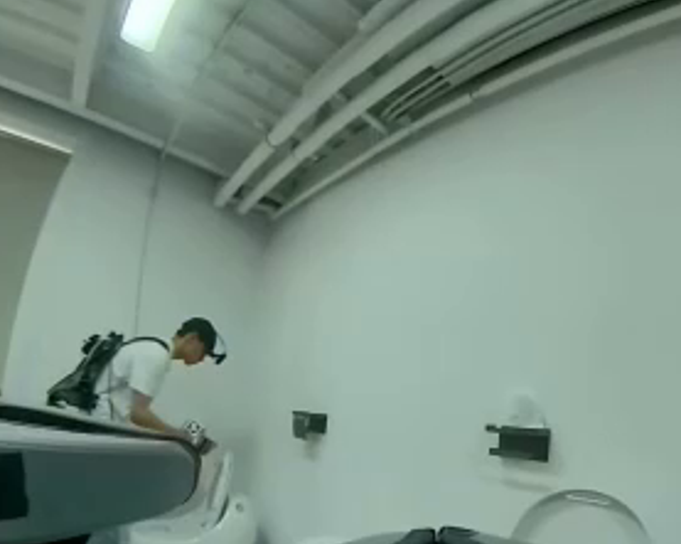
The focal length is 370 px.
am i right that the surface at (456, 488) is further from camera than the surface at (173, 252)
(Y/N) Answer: N.
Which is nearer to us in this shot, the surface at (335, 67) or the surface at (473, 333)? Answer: The surface at (473, 333).
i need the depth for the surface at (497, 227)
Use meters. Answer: Roughly 1.30 m.
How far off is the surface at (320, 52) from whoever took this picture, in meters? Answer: Roughly 2.06 m.
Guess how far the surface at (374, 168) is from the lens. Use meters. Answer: Roughly 2.21 m.
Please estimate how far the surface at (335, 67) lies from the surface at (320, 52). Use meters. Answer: Roughly 0.34 m.
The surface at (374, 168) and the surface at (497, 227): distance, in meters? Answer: Roughly 1.08 m.
